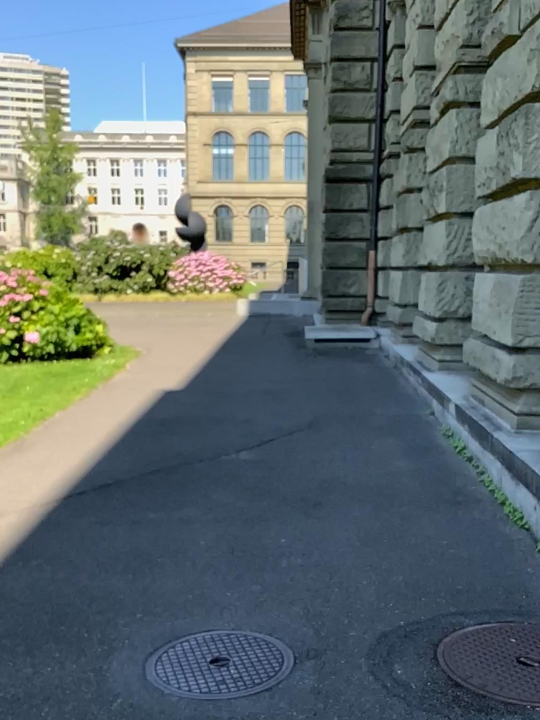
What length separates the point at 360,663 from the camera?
10.1 feet

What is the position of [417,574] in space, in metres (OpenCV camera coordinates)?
(0.67, 0.97, 3.90)

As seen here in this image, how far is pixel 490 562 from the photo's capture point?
4035 mm

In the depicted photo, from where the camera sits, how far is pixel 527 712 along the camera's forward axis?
272 centimetres

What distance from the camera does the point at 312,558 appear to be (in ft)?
13.5

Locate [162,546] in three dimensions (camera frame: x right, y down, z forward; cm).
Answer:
(-54, 93, 431)

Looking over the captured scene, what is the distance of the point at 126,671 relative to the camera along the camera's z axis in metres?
3.05

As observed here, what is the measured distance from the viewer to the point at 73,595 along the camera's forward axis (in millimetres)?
3735

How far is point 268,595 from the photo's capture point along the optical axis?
3720 millimetres

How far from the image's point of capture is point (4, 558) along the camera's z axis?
4175mm

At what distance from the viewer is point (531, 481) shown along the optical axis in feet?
14.5
